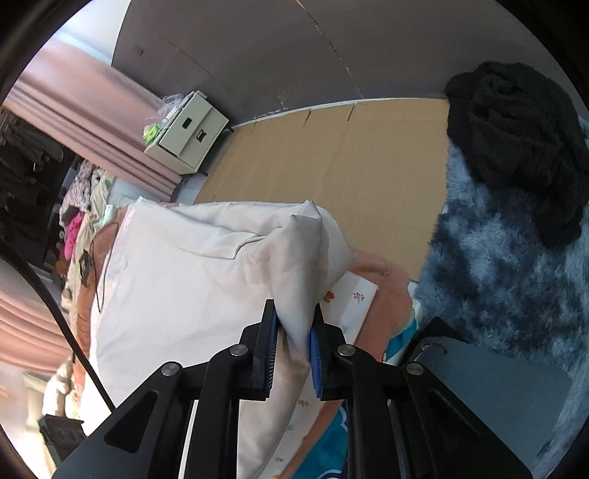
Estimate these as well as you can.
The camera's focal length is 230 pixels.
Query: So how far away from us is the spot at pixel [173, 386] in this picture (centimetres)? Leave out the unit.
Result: 5.5
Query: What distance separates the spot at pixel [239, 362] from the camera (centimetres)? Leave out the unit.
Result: 7.0
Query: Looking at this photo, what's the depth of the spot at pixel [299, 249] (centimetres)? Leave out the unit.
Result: 11.2
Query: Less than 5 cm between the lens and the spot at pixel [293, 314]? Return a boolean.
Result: False
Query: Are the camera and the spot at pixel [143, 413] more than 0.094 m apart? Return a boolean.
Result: False
